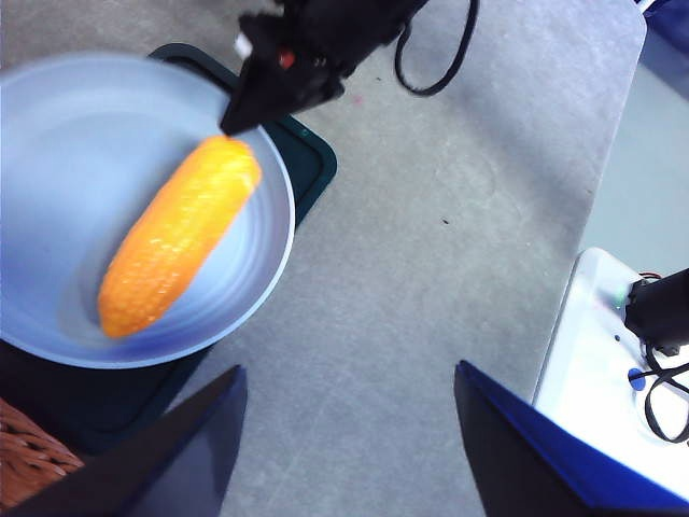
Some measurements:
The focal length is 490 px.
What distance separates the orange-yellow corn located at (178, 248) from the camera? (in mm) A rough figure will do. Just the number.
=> 285
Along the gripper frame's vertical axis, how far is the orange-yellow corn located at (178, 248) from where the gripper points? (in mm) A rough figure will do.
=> 23 down
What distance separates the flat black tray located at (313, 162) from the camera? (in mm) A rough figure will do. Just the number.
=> 396
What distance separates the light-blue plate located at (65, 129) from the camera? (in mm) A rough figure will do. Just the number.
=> 324
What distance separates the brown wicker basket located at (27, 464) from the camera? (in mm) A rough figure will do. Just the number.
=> 215
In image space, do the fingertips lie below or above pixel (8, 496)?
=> above
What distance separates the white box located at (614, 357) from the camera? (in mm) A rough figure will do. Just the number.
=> 437
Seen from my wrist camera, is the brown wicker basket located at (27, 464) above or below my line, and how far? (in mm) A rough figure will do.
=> 90 down
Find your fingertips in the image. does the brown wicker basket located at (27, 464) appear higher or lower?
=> lower
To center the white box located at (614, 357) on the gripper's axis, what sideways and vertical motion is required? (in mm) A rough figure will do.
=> 231 right, 163 down
